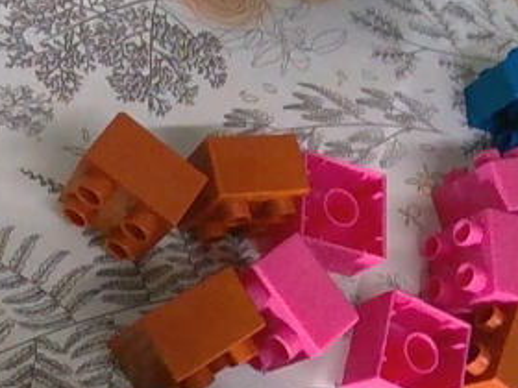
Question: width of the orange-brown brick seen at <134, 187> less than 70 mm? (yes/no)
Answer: Yes.

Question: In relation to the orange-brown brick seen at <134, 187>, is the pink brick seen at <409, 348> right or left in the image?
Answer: Right.

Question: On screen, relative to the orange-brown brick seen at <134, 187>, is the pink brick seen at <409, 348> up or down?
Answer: Down.

